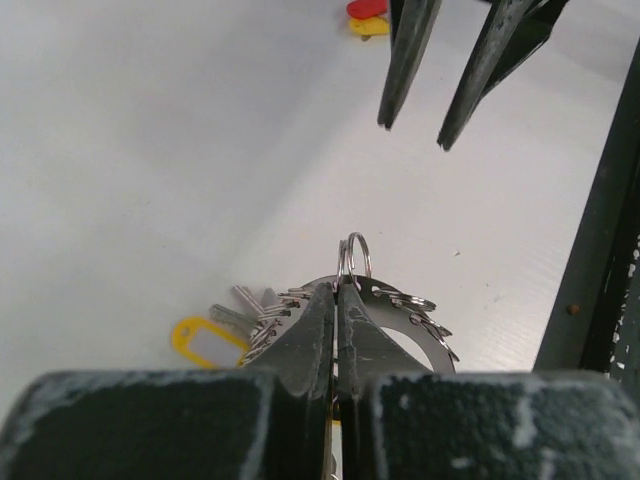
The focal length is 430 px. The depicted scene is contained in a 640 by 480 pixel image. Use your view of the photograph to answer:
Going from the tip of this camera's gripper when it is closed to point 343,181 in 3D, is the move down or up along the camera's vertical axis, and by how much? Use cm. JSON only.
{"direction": "up", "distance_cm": 5.9}

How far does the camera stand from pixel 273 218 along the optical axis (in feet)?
0.925

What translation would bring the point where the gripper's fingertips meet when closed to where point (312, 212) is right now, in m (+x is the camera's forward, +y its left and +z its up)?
(0.136, 0.010, 0.037)

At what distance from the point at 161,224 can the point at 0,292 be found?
93 mm

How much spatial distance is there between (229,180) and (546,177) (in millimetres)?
230

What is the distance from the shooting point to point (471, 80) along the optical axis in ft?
0.407

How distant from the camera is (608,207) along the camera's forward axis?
31.7 centimetres

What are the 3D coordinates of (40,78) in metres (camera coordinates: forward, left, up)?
(0.319, 0.201, 0.116)

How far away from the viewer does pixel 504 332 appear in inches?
10.19

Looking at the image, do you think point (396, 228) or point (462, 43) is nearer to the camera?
point (396, 228)

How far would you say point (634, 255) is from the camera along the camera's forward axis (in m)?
0.285

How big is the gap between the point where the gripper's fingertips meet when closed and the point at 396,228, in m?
0.145

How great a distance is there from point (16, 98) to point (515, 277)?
0.363 metres

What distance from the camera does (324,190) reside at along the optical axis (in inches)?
11.55

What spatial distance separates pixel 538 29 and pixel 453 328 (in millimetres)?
166

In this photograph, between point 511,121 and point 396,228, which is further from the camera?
point 511,121

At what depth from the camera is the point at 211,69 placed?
1.094 feet

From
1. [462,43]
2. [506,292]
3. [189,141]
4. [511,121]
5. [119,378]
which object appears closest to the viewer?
[119,378]

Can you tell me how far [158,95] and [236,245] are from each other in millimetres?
135

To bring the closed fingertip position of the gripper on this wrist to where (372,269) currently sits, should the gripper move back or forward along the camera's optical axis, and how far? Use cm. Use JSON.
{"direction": "forward", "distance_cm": 12.2}

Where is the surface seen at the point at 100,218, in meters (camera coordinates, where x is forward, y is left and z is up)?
(0.274, 0.136, 0.013)

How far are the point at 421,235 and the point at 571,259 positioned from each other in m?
0.114

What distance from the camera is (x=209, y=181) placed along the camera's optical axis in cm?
29.1

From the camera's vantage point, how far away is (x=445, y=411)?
0.031 metres

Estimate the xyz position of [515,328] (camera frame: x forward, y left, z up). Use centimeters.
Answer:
(26.0, -12.1, -5.5)

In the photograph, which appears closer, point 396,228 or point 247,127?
point 396,228

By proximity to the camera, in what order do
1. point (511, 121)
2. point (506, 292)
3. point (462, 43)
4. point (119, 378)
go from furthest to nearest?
point (462, 43) > point (511, 121) > point (506, 292) > point (119, 378)
